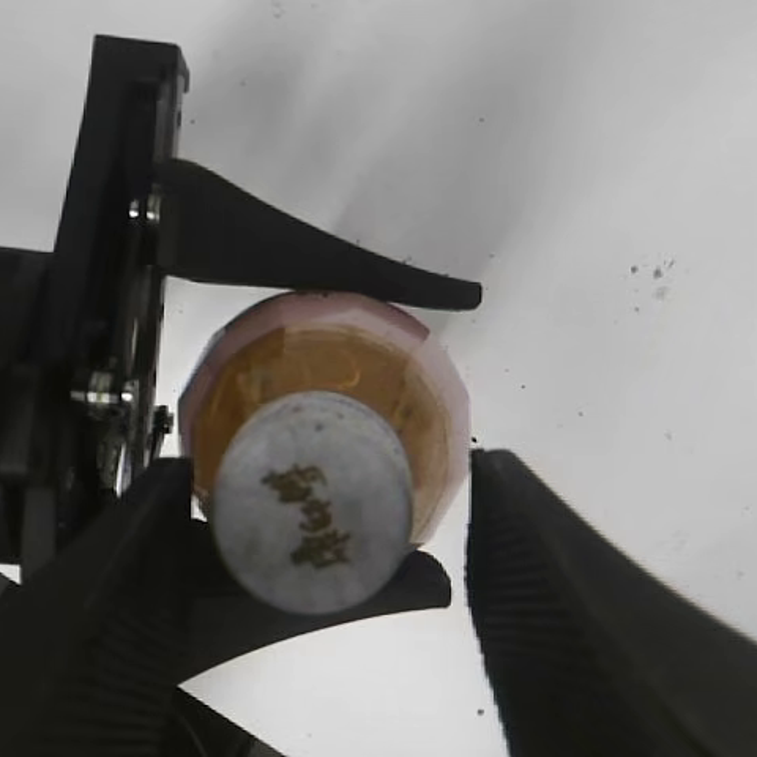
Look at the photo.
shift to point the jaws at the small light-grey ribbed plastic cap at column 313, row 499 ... Left 0.1 inches; up 0.4 inches.
